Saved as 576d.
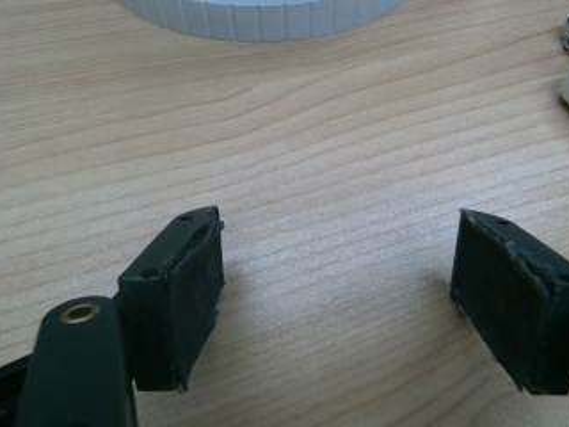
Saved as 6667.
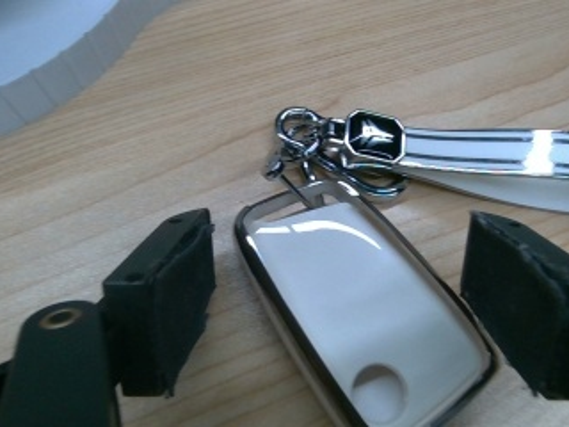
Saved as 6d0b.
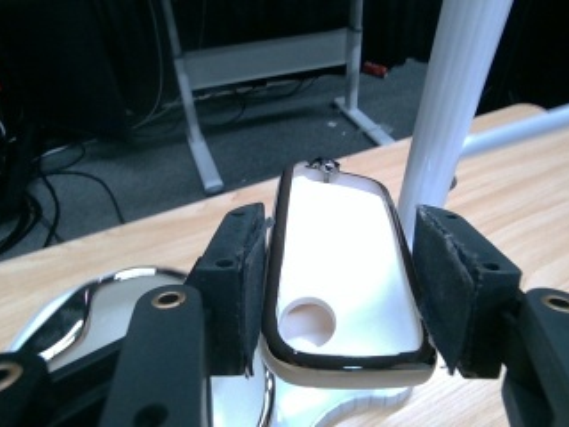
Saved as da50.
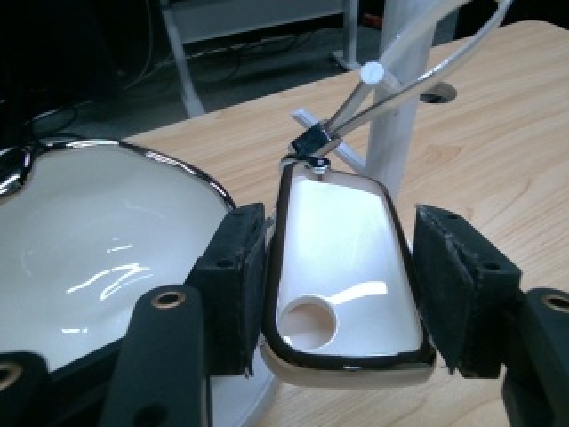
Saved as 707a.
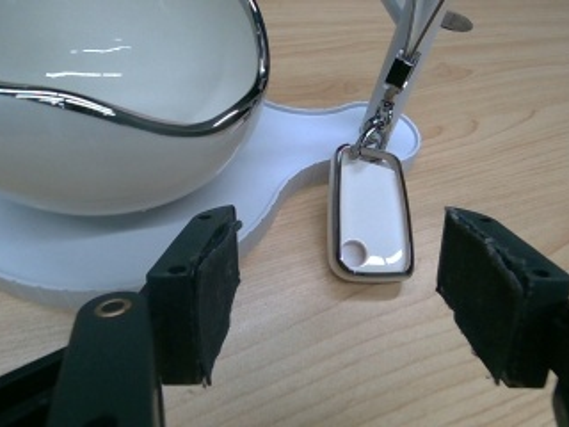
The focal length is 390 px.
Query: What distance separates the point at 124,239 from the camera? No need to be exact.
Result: Approximately 172 mm.
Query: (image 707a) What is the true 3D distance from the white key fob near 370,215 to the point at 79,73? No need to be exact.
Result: Approximately 155 mm.
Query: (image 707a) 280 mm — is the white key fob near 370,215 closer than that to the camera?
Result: Yes.
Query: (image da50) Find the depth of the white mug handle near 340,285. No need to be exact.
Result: Approximately 91 mm.
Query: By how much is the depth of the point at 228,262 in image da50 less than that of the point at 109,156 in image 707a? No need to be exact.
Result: 47 mm.
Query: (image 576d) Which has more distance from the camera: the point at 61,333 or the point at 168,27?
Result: The point at 168,27.
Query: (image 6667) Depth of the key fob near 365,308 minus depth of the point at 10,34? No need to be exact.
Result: Approximately -33 mm.
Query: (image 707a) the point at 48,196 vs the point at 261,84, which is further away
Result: The point at 261,84.
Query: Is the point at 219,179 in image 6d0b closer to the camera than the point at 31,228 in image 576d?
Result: No.
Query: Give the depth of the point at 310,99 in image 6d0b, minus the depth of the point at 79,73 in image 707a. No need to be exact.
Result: 1814 mm.
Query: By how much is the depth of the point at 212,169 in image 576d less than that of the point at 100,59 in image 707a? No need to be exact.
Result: 65 mm.
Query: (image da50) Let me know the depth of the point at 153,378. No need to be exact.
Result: Approximately 53 mm.
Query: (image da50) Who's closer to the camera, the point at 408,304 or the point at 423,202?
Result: The point at 408,304.
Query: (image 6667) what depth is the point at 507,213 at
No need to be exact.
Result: Approximately 119 mm.
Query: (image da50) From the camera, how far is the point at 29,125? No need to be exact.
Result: Approximately 1526 mm.
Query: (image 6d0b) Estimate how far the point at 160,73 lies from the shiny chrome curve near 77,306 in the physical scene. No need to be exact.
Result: Approximately 1739 mm.
